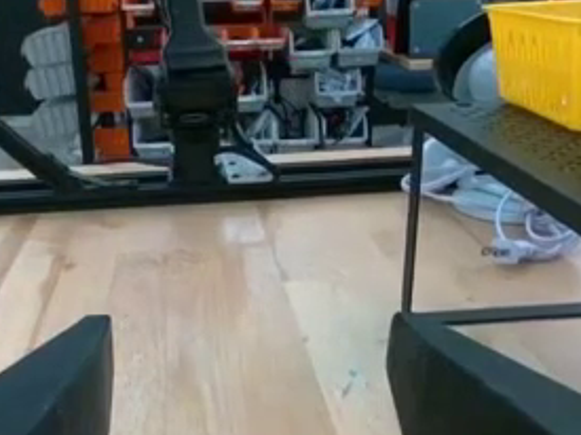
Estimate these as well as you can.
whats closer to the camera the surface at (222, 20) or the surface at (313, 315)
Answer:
The surface at (313, 315).
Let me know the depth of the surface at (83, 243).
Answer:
0.642 meters.
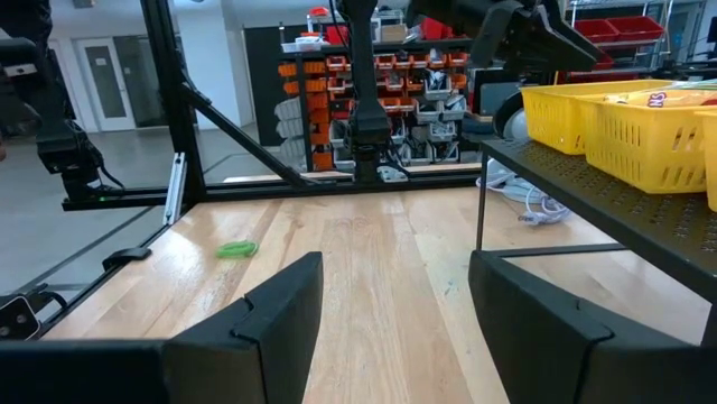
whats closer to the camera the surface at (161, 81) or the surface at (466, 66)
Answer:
The surface at (161, 81).
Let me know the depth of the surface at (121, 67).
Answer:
4.523 meters.
